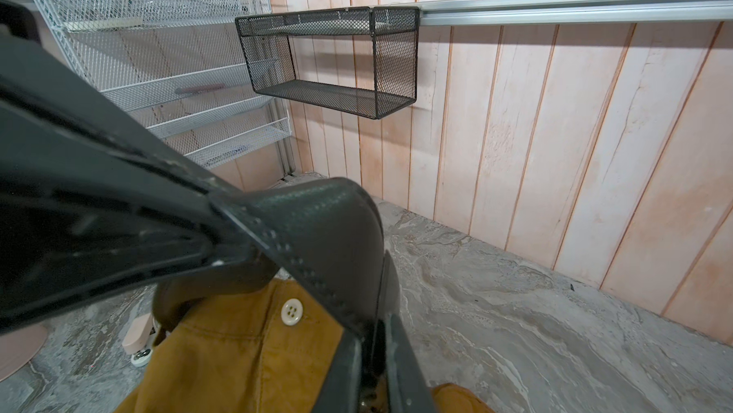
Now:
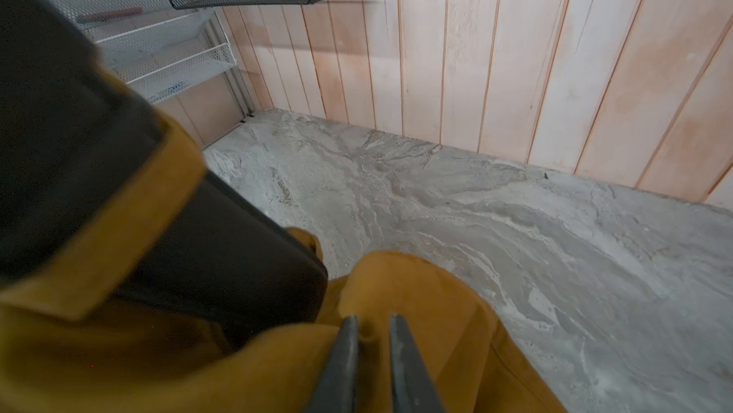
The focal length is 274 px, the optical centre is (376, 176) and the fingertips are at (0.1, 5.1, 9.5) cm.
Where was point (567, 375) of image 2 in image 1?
out of view
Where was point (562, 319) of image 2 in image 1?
out of view
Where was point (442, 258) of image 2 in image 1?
[471, 361]
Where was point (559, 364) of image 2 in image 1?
out of view
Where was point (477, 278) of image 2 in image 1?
[505, 389]
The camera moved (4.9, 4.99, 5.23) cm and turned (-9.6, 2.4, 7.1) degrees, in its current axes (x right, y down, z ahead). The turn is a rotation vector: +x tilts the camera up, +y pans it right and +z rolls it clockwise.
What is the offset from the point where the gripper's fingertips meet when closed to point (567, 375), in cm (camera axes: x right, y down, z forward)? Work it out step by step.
In image 1: out of view, so can't triangulate
Depth by eye ≈ 24.0 cm
Right of the camera ≈ 16.8 cm
Down from the camera ≈ 16.3 cm
From the fingertips = (right, down, depth) − fingertips = (16.8, 16.3, 24.0) − (0.1, 5.1, 9.5) = (16.7, 11.2, 14.5) cm
Would the fingertips close on that exact spot? no
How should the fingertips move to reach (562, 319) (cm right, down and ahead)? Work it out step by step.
In image 1: out of view, so can't triangulate
Depth by eye ≈ 27.2 cm
Right of the camera ≈ 18.6 cm
Down from the camera ≈ 13.3 cm
From the fingertips = (right, down, depth) − fingertips = (18.6, 13.3, 27.2) − (0.1, 5.1, 9.5) = (18.5, 8.2, 17.7) cm
Would the fingertips close on that exact spot? no
